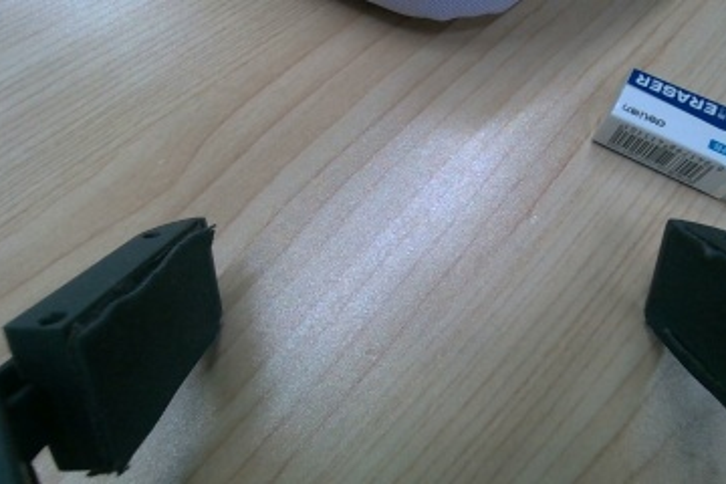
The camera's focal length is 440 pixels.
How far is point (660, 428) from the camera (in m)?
0.087
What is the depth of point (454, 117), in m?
0.116
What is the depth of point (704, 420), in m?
0.088
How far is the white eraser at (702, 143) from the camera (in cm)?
10.2
